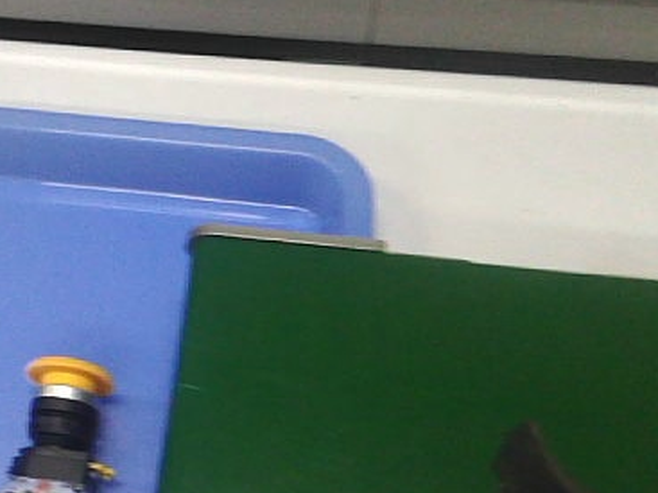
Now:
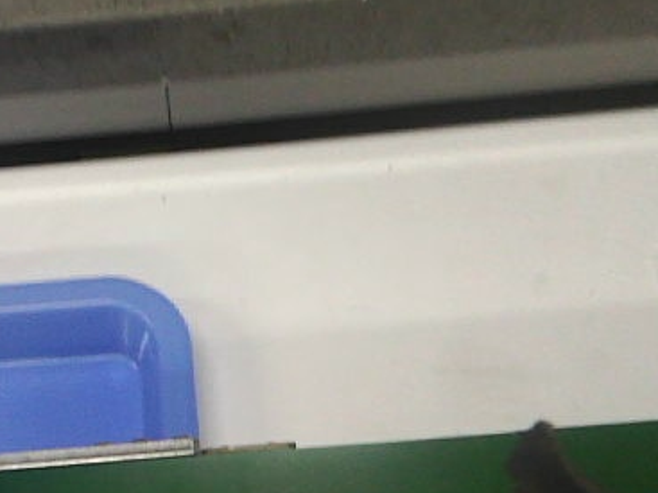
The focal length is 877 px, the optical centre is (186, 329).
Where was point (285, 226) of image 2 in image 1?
[458, 137]
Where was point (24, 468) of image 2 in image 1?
[234, 237]
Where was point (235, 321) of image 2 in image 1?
[403, 202]
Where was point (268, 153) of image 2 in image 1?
[450, 77]
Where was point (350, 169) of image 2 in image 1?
[522, 101]
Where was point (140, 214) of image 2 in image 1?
[331, 107]
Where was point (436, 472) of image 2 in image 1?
[584, 300]
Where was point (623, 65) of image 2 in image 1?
out of view
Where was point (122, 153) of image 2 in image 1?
[322, 59]
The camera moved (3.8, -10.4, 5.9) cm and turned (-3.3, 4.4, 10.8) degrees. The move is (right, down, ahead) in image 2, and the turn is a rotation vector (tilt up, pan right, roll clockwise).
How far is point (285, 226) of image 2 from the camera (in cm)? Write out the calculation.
In image 1: (458, 137)
Lens distortion: small
Corrected for the turn = (458, 137) rotated by (3.3, -4.4, -10.8) degrees = (345, 46)
Shift in y = 46 − 226 = -180 px
Pixels from centre = 46 − 329 = -283 px
Depth = (focal length × move down − pixels from centre × move ahead) / shift = (877 × (-10.4) − (-283) × 5.9) / (-180) = (-9120.8 − (-1669.7)) / (-180) = -7451.1 / (-180) = 41.4 cm
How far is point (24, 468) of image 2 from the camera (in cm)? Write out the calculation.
In image 1: (234, 237)
Lens distortion: small
Corrected for the turn = (234, 237) rotated by (3.3, -4.4, -10.8) degrees = (144, 185)
Shift in y = 185 − 468 = -283 px
Pixels from centre = 185 − 329 = -144 px
Depth = (focal length × move down − pixels from centre × move ahead) / shift = (877 × (-10.4) − (-144) × 5.9) / (-283) = (-9120.8 − (-849.6)) / (-283) = -8271.2 / (-283) = 29.2 cm
